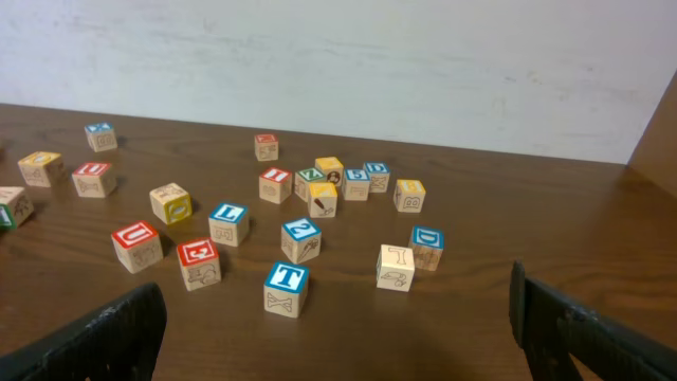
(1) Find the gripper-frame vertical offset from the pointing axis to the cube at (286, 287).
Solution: Down: 11.4cm.
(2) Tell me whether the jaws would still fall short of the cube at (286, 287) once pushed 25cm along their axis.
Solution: No.
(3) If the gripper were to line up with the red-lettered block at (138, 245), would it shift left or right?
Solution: Left.
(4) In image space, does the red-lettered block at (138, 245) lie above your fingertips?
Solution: Yes.
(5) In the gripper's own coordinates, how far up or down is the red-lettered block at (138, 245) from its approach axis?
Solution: Down: 9.7cm.
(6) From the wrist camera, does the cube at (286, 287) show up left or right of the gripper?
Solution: Left.
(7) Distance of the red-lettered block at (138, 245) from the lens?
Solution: About 29.8cm.
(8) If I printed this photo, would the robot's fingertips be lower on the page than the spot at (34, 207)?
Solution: Yes.
